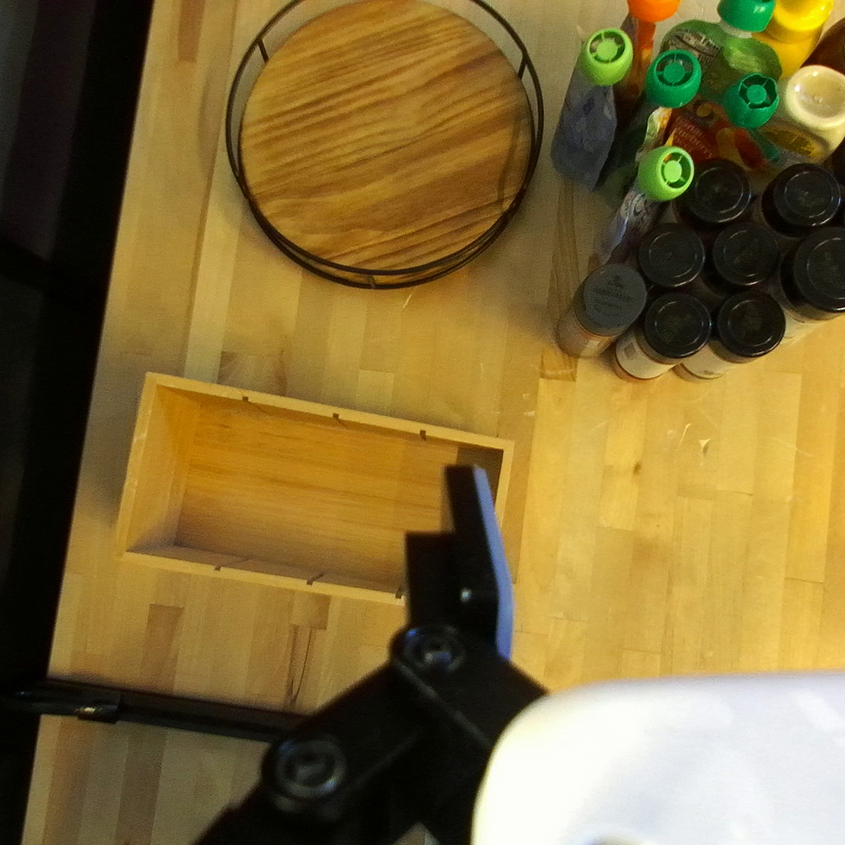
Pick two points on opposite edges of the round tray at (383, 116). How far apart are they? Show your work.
Actual size ≈ 24.6 cm
Edge pixels: (226, 144), (539, 144)
Apparent size = 539 - 226 = 313 px
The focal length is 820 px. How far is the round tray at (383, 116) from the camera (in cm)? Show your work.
Distance = focal length * actual size / apparent size = 820 * 24.6 / 313 = 64.4 cm
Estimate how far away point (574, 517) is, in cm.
62.9
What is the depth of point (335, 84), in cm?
64.7
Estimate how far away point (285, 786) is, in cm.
9.3
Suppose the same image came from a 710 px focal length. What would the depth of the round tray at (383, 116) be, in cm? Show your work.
Distance = focal length * actual size / apparent size = 710 * 24.6 / 313 = 55.8 cm
